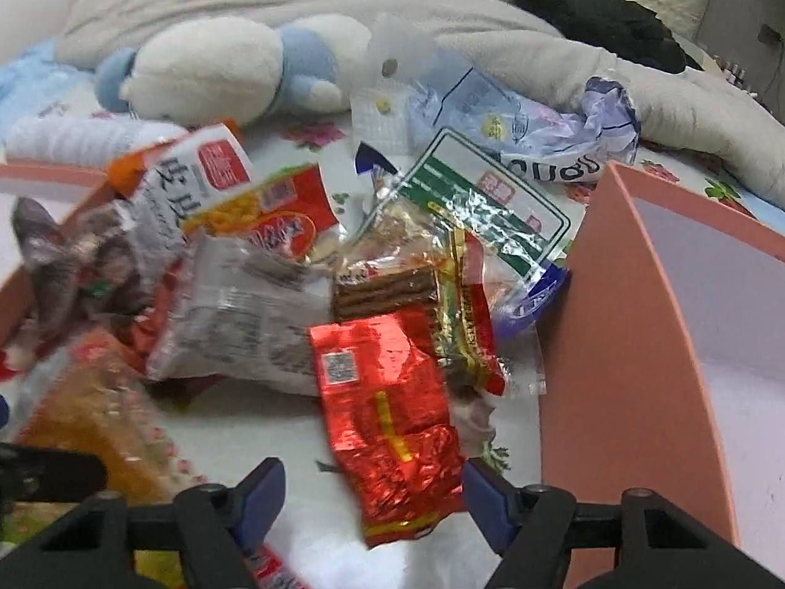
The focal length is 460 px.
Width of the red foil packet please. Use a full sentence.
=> To fit around the red foil packet, the fingers should spread 5.5 cm.
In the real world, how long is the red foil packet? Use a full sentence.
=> Physically, the red foil packet is about 10.2 cm in length.
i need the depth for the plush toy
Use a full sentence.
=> The camera is separated from the plush toy by 28.2 cm.
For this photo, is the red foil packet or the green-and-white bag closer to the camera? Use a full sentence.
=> Comparing how far the red foil packet and the green-and-white bag are from the camera, the nearer is the red foil packet.
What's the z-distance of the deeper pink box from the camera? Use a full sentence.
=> The range from the camera to the deeper pink box is 25.1 cm.
